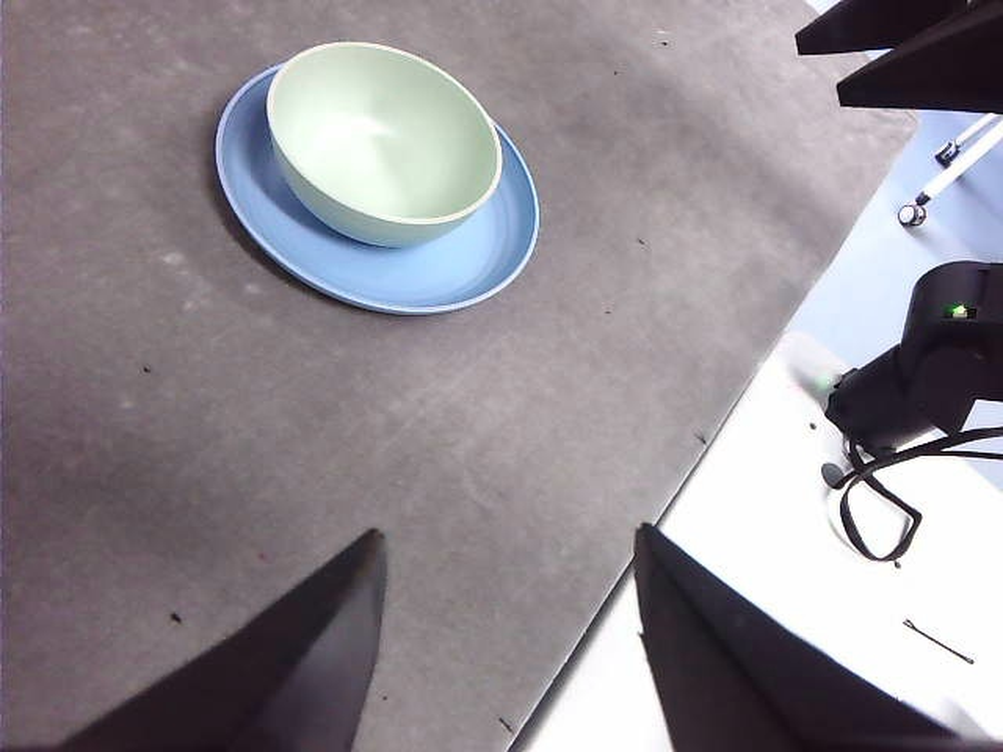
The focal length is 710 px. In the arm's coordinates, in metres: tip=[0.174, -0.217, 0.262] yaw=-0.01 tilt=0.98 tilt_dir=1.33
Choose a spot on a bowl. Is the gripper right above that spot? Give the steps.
Bowl: at (387, 149)
Spot straight below the gripper: (341, 734)
Offset right in the picture: about -0.018 m (measured parallel to the ground, though from here the point appears right of the landing spot)
Offset up in the picture: about 0.348 m
Picture right, in the arm's axes = (cos(yaw), sin(yaw)) = (cos(-0.01), sin(-0.01)) = (1.000, -0.010)
Picture up, in the arm's axes = (-sin(yaw), cos(yaw)) = (0.010, 1.000)
Move = offset right * picture right + offset up * picture up = -0.018 * (1.000, -0.010) + 0.348 * (0.010, 1.000) = (-0.015, 0.348) m
Goal = tip + move = (0.174, -0.217) + (-0.015, 0.348) = (0.159, 0.131) m
Length of the move = sqrt((-0.015)^2 + 0.348^2) = 0.348 m
Lined up (within 0.02 m)? 0.348 >= 0.02, so no
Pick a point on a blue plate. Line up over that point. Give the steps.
Blue plate: at (447, 273)
Spot straight below the gripper: (341, 734)
Offset right in the picture: about 0.029 m
Offset up in the picture: about 0.261 m
Picture right, in the arm's axes = (cos(yaw), sin(yaw)) = (cos(-0.01), sin(-0.01)) = (1.000, -0.010)
Picture up, in the arm's axes = (-sin(yaw), cos(yaw)) = (0.010, 1.000)
Move = offset right * picture right + offset up * picture up = 0.029 * (1.000, -0.010) + 0.261 * (0.010, 1.000) = (0.032, 0.261) m
Goal = tip + move = (0.174, -0.217) + (0.032, 0.261) = (0.206, 0.044) m
Length of the move = sqrt(0.032^2 + 0.261^2) = 0.263 m
Lined up to begin with (within 0.02 m)? 0.263 >= 0.02, so no
